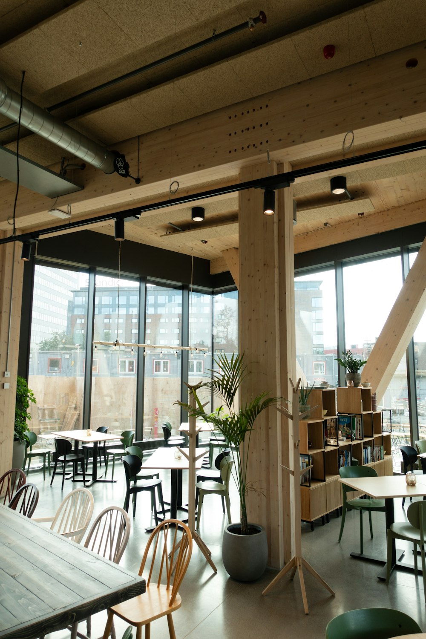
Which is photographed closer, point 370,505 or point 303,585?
point 303,585

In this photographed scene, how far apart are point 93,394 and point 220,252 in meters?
4.48

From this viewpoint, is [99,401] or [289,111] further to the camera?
[99,401]

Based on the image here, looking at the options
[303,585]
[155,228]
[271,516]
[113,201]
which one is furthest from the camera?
[155,228]

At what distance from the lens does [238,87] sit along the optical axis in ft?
14.4

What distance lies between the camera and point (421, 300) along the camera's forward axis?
7.07 metres

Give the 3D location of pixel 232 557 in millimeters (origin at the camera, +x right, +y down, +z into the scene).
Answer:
(180, 2161, 3922)

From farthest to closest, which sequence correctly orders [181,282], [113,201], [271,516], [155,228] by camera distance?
1. [181,282]
2. [155,228]
3. [113,201]
4. [271,516]

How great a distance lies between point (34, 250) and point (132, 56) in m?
5.02

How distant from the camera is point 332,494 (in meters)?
5.73

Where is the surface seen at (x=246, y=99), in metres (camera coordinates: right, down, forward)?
(0.37, -2.38, 4.68)

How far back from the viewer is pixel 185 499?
6.52 metres

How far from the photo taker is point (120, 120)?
197 inches

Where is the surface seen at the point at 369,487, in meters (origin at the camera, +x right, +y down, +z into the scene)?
(1.51, 1.62, 4.17)

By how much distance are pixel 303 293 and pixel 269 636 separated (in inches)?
275

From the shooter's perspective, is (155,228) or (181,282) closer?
(155,228)

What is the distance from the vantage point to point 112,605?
79.8 inches

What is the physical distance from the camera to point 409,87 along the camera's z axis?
3.80 m

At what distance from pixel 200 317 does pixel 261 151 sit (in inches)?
272

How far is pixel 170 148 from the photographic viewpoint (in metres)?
5.15

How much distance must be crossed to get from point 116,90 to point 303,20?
202 cm

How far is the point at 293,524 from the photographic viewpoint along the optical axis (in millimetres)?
4352

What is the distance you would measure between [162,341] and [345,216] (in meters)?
5.02
